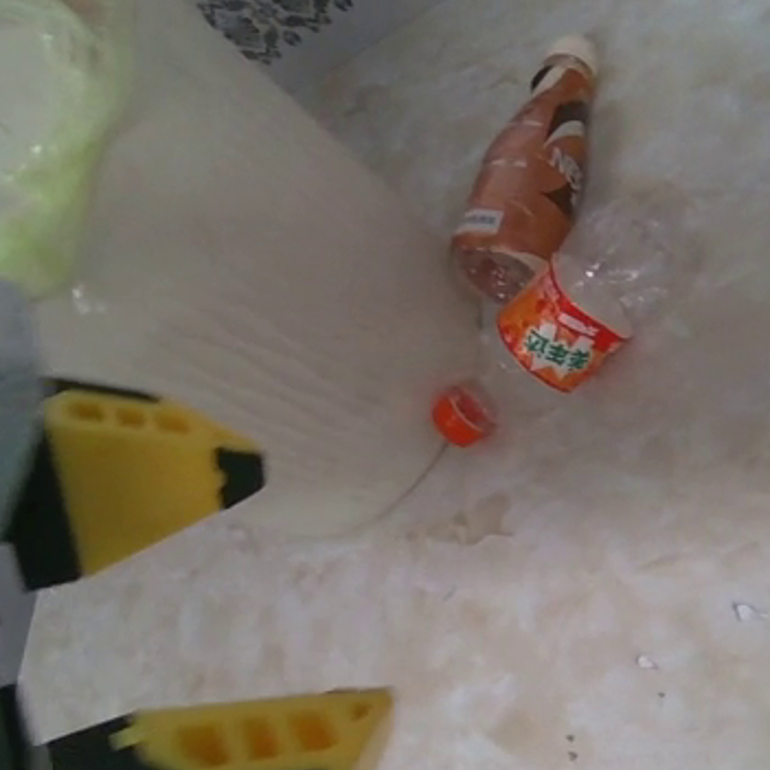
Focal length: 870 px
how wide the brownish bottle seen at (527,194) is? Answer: roughly 54 mm
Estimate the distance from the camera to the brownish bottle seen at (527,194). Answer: roughly 456 mm
